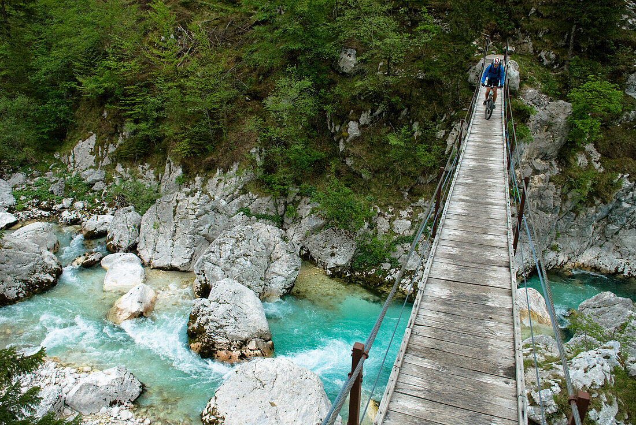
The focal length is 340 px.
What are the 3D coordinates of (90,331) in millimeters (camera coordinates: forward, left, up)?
(11289, 7512, -3923)

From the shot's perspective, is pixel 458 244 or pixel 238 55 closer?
pixel 458 244

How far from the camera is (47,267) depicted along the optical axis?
527 inches

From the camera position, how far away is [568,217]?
15.0 m

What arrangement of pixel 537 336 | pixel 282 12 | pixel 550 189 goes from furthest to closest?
pixel 282 12, pixel 550 189, pixel 537 336

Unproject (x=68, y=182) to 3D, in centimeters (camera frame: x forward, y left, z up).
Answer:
(2045, 1493, 178)

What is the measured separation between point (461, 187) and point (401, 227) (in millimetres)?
6644

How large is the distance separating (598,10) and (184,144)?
20.7m

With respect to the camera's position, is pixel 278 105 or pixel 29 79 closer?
pixel 278 105

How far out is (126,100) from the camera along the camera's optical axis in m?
19.9

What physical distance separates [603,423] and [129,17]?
30.2 m

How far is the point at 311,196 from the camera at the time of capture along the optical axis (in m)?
16.6

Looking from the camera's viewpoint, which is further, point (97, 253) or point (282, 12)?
point (282, 12)

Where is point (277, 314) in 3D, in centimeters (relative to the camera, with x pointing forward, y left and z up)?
(1266, 151, -380)

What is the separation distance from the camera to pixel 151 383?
9.62m

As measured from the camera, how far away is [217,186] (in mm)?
16781

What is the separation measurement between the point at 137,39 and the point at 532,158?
2368 centimetres

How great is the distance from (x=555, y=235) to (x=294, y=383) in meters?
13.1

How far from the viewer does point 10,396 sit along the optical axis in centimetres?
621

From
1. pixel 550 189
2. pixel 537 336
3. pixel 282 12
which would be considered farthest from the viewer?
pixel 282 12

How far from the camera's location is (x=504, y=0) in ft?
62.1

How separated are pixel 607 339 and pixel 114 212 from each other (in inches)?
841

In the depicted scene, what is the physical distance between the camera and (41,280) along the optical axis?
1308 cm
